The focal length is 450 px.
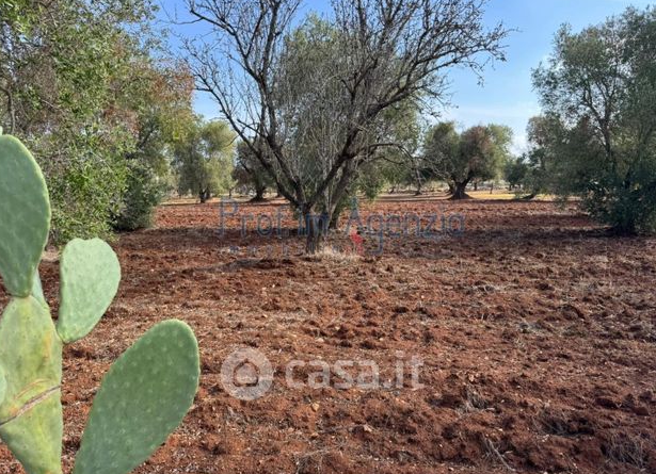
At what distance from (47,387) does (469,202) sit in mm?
25500

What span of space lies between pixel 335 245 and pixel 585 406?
22.5 feet

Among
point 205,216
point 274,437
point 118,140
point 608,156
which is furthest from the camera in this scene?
point 205,216

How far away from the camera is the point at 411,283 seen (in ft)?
20.0

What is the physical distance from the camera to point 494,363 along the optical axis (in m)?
3.43

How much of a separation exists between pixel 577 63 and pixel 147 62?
9.86 meters

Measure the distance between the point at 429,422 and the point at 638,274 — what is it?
565 centimetres

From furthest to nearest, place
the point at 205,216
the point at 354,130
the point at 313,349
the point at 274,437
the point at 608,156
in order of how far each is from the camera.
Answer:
the point at 205,216 → the point at 608,156 → the point at 354,130 → the point at 313,349 → the point at 274,437

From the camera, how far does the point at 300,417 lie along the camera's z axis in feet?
8.47

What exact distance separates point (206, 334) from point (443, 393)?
2.18m

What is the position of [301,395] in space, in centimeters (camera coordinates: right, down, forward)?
(-17, 102, 286)

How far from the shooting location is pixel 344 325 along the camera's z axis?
4.29m

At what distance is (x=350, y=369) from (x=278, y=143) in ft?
18.0

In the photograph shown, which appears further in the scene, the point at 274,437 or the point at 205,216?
the point at 205,216

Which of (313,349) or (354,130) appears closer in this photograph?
(313,349)

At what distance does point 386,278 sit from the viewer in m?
6.43

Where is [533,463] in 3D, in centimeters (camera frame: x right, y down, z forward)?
(100, 110, 217)

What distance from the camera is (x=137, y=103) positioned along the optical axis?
6677 mm

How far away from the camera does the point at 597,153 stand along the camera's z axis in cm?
1101

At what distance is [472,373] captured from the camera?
319 centimetres

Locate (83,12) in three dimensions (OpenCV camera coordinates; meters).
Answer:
(-2.24, -2.06, 4.10)

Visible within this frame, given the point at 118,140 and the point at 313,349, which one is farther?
the point at 118,140

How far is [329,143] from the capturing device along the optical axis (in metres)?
8.16
